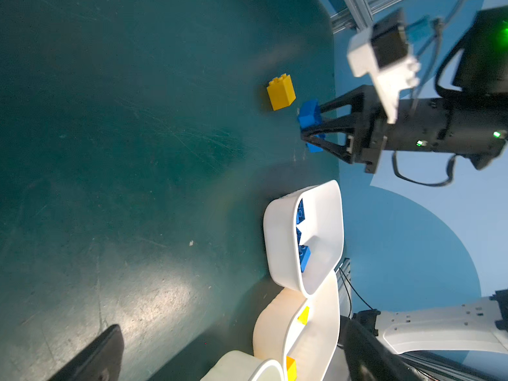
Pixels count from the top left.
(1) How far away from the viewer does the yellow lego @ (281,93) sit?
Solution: 36.2 centimeters from the camera.
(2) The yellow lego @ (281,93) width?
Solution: 4.2 centimeters or so.
